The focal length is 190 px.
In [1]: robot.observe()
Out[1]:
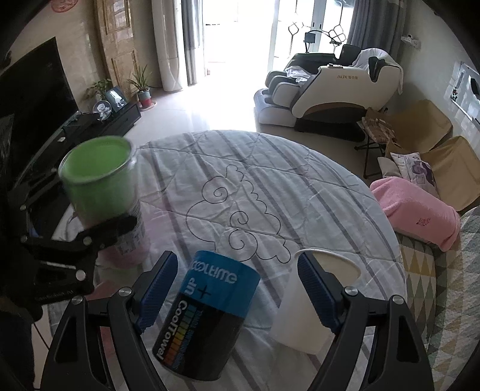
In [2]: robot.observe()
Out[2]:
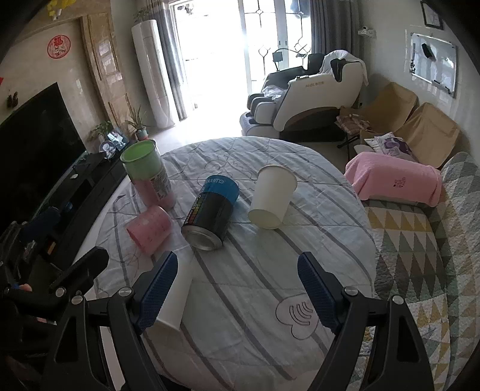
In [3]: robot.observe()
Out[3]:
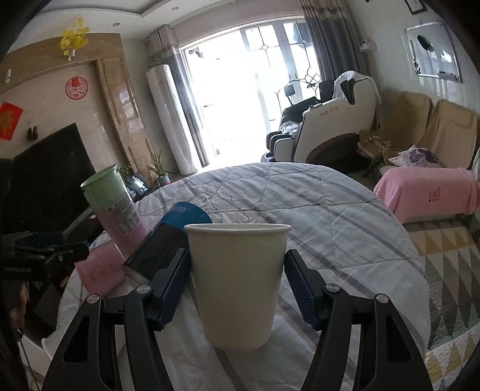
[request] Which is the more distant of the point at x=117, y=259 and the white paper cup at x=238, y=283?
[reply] the point at x=117, y=259
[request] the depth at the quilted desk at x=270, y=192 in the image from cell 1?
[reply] 9.8 inches
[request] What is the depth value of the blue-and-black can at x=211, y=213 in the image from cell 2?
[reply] 10.2 inches
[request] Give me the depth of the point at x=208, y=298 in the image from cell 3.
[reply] 3.8 inches
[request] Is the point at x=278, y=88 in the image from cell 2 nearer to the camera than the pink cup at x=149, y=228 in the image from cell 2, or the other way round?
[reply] the pink cup at x=149, y=228 in the image from cell 2
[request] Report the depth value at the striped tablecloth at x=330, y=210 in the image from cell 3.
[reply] 8.8 inches
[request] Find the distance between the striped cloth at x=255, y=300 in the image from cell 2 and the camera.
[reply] 8.7 inches
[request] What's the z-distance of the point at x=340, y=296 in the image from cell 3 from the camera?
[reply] 2.5 inches
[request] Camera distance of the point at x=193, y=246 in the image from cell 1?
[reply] 8.1 inches
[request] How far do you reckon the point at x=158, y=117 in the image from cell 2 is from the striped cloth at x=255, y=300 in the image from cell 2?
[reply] 109.6 inches
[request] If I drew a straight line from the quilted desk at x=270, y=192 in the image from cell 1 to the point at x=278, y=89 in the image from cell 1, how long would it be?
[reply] 55.3 inches
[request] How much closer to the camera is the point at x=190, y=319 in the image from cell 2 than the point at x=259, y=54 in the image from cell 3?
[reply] 69.8 inches
